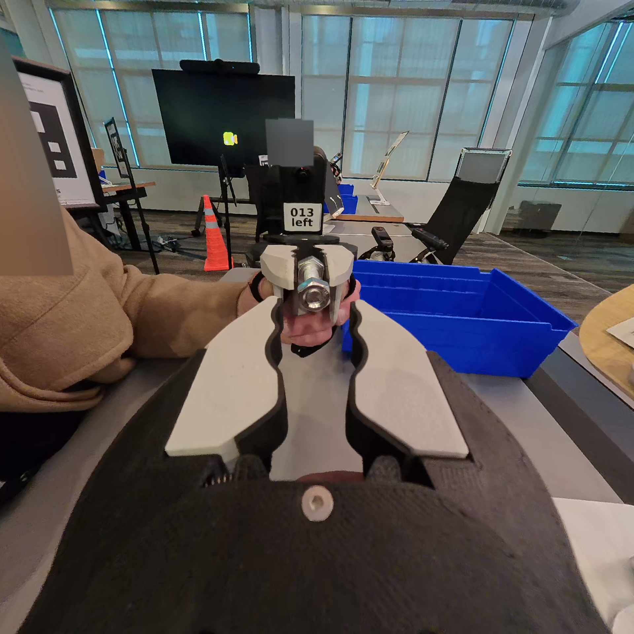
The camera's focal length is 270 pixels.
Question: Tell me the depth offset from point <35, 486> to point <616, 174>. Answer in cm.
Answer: 414.4

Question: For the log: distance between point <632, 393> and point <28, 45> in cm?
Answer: 661.4

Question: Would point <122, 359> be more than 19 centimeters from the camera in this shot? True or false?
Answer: true

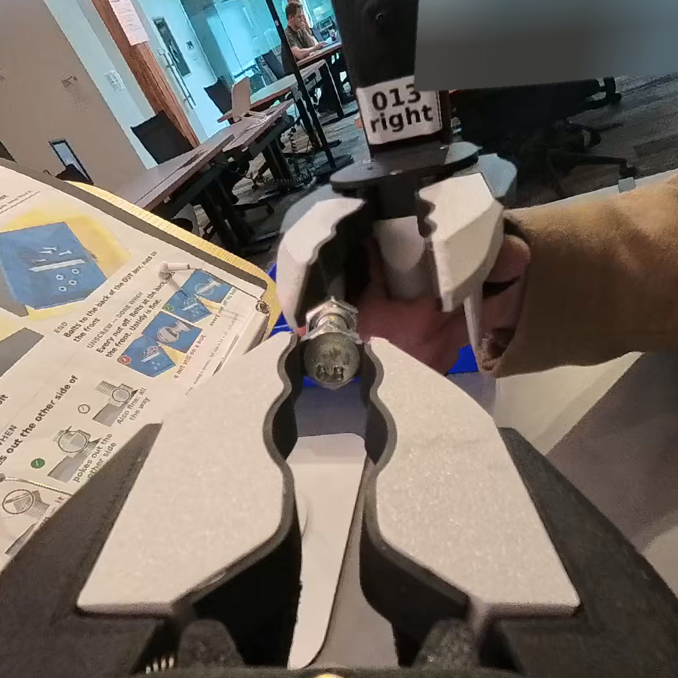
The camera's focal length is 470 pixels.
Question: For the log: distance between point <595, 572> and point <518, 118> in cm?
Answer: 230.4

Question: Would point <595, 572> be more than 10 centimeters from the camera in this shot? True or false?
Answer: false

